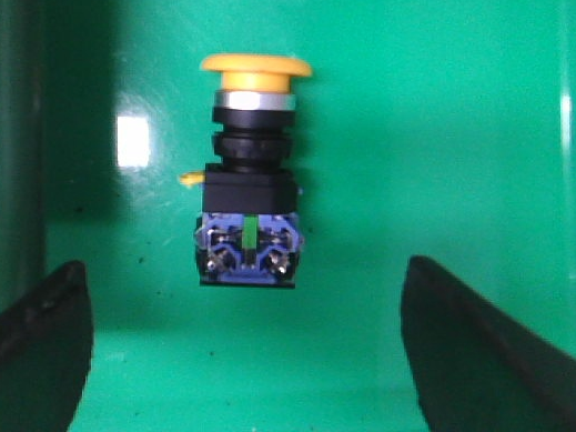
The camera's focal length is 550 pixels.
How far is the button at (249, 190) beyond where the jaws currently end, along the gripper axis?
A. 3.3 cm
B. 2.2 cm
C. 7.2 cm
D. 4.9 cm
C
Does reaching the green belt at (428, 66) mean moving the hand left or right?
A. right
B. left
A
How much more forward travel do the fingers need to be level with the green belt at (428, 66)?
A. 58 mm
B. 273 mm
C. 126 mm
C
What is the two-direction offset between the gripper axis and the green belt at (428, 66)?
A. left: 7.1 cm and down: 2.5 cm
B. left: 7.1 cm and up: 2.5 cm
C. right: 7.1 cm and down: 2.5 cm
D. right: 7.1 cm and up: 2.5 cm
D
